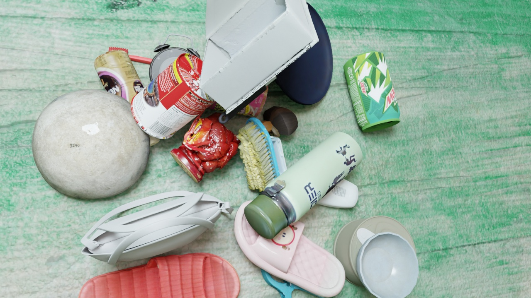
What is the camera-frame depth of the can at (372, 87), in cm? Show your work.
Edges: (361, 53), (381, 128)
True size across the line of sight ~ 15.5 cm
Size in pixels = sqrt((381 - 361)**2 + (128 - 53)**2) = 78 px
Focal length ~ 380 px
Distance = focal length * true size / size in pixels = 380 * 15.5 / 78 = 75.5 cm
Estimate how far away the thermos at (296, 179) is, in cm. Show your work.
Edges: (253, 229), (354, 139)
True size across the line of sight ~ 22.7 cm
Size in pixels = sqrt((354 - 253)**2 + (229 - 139)**2) = 135 px
Distance = focal length * true size / size in pixels = 380 * 22.7 / 135 = 63.9 cm
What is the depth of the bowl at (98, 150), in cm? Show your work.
Edges: (32, 144), (149, 144)
True size across the line of sight ~ 17.8 cm
Size in pixels = 149 - 32 = 117 px
Distance = focal length * true size / size in pixels = 380 * 17.8 / 117 = 57.8 cm
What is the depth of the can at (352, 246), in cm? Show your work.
Edges: (346, 278), (411, 237)
True size across the line of sight ~ 14.0 cm
Size in pixels = sqrt((411 - 346)**2 + (278 - 237)**2) = 77 px
Distance = focal length * true size / size in pixels = 380 * 14.0 / 77 = 69.1 cm
